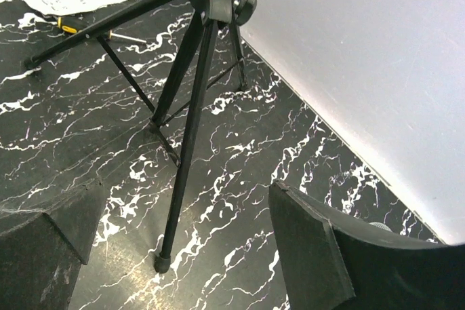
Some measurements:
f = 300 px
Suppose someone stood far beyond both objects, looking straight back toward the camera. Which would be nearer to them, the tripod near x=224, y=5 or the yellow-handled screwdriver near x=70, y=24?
the yellow-handled screwdriver
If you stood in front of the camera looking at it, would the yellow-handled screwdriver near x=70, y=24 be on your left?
no
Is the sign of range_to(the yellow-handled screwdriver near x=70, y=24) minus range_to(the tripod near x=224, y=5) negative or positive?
positive
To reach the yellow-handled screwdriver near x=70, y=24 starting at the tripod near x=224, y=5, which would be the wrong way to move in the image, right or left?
right
